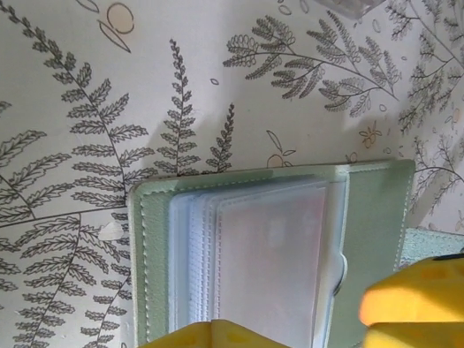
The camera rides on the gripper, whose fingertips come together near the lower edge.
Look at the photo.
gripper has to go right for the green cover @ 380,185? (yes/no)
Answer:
Yes.
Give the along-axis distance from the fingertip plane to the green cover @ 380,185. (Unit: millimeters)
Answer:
88
